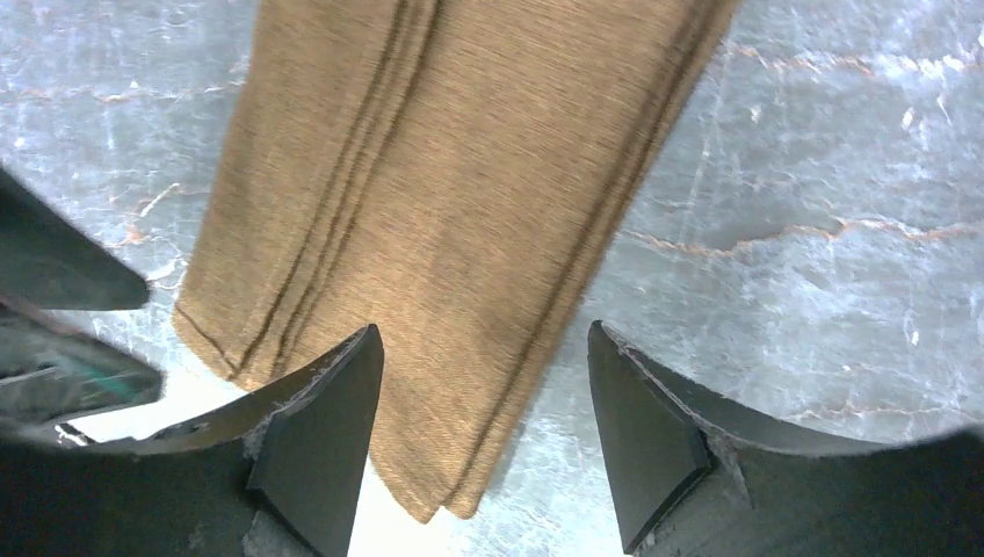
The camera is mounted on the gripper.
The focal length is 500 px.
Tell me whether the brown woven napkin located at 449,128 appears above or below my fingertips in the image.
above
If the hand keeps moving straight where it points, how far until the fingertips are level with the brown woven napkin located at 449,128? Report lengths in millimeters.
87
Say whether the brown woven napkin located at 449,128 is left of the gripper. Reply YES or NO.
YES
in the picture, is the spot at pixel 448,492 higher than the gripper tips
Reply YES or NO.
NO
